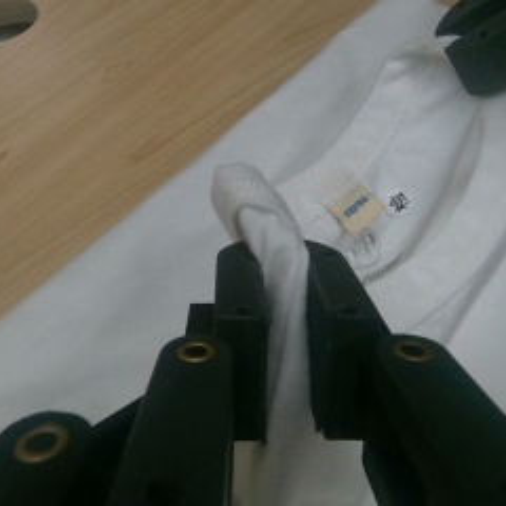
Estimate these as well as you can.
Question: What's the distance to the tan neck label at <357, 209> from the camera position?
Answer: 161 mm.

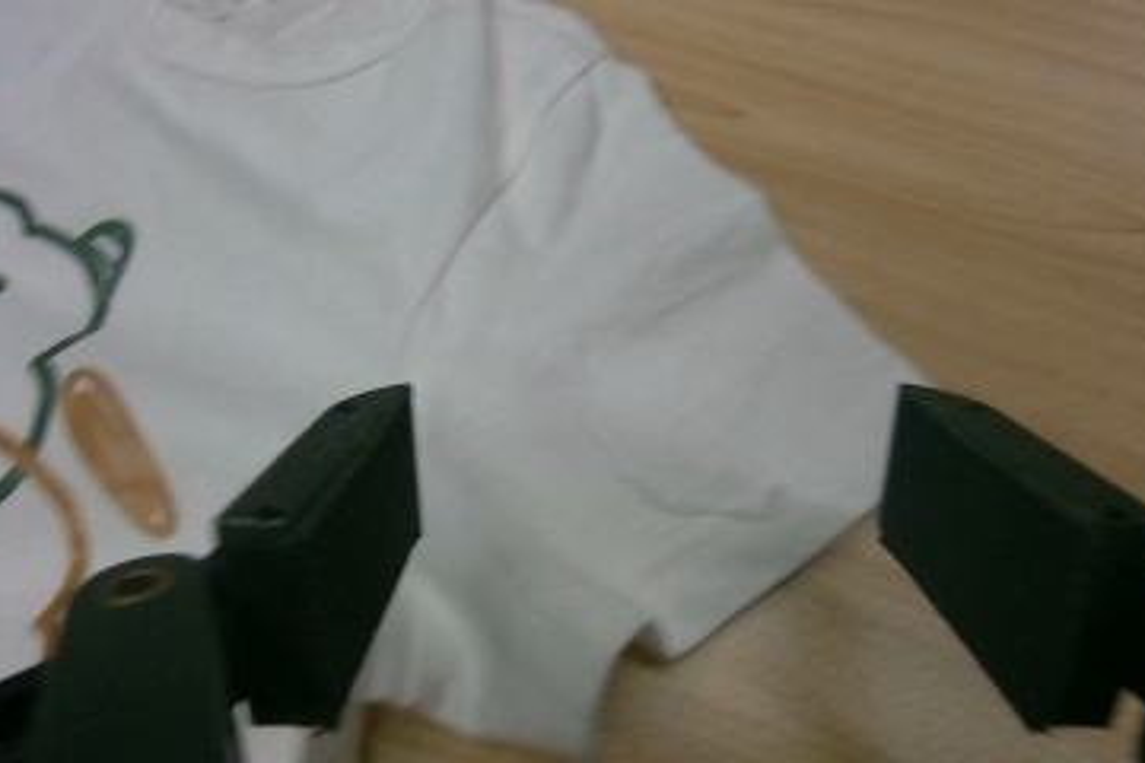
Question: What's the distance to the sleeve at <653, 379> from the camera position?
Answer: 149 mm.

